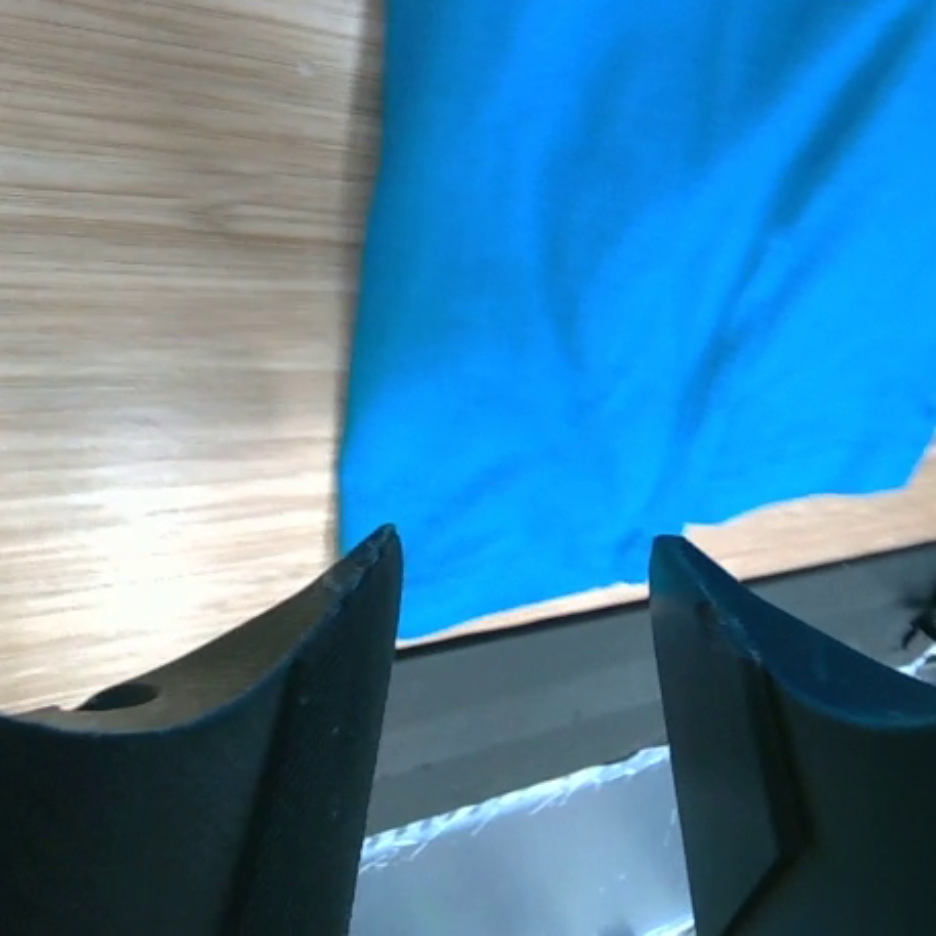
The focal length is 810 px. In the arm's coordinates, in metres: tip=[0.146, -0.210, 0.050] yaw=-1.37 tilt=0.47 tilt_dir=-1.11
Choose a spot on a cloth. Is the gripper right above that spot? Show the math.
Cloth: at (707, 209)
Spot straight below the gripper: (451, 418)
Gap right in the picture ≈ 0.058 m
Gap up in the picture ≈ 0.038 m
Picture right, in the arm's axes = (cos(yaw), sin(yaw)) = (cos(-1.37), sin(-1.37)) = (0.199, -0.980)
Picture up, in the arm's axes = (-sin(yaw), cos(yaw)) = (0.980, 0.199)
Move = gap right * picture right + gap up * picture up = 0.058 * (0.199, -0.980) + 0.038 * (0.980, 0.199) = (0.049, -0.049) m
Target = tip + move = (0.146, -0.210) + (0.049, -0.049) = (0.195, -0.259) m
Length of the move = sqrt(0.049^2 + (-0.049)^2) = 0.069 m
Lined up (within 0.02 m)? 0.069 >= 0.02, so no
